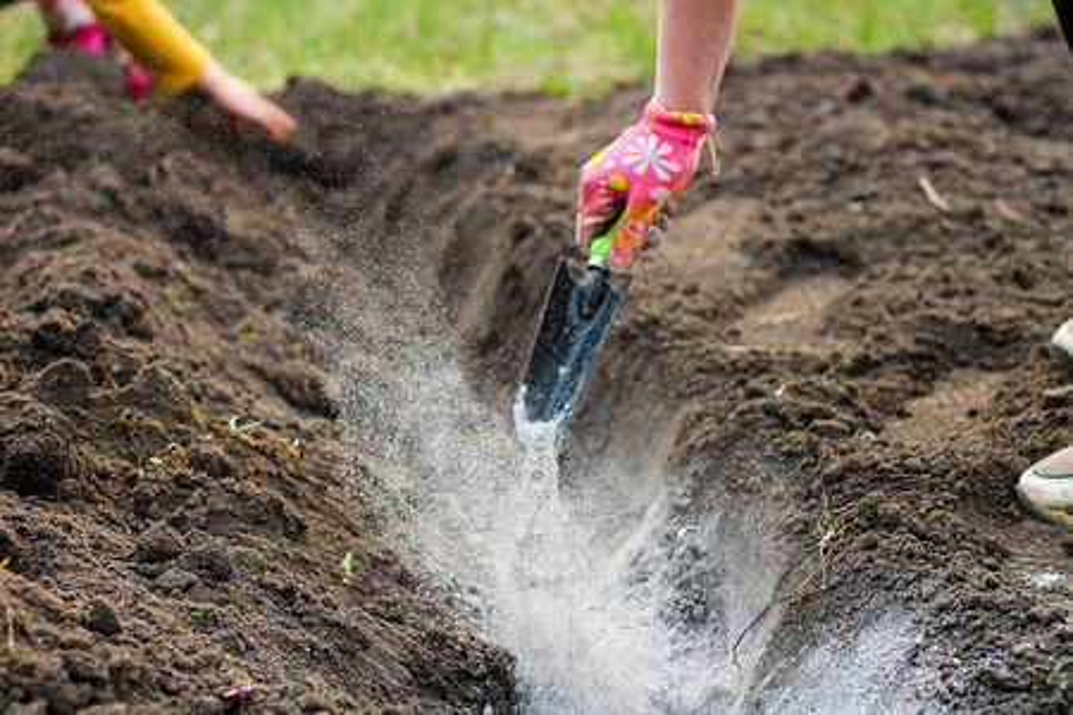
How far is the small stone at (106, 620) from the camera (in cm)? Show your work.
Opposite edges: (103, 599), (103, 635)
Physical span ≈ 2.6 cm
Span in the image = 635 - 599 = 36 px
Focal length ≈ 2710 px
Distance = focal length * physical span / span in the image = 2710 * 2.6 / 36 = 195.7 cm
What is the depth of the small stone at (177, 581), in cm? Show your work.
Opposite edges: (155, 579), (199, 580)
Physical span ≈ 3.4 cm
Span in the image = sqrt((199 - 155)^2 + (580 - 579)^2) = 44 px
Distance = focal length * physical span / span in the image = 2710 * 3.4 / 44 = 209.4 cm
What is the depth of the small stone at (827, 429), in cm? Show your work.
Opposite edges: (809, 425), (851, 431)
Physical span ≈ 3.5 cm
Span in the image = sqrt((851 - 809)^2 + (431 - 425)^2) = 42 px
Distance = focal length * physical span / span in the image = 2710 * 3.5 / 42 = 225.8 cm
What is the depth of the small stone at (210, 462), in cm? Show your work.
Opposite edges: (186, 449), (235, 472)
Physical span ≈ 4.4 cm
Span in the image = sqrt((235 - 186)^2 + (472 - 449)^2) = 54 px
Distance = focal length * physical span / span in the image = 2710 * 4.4 / 54 = 220.8 cm
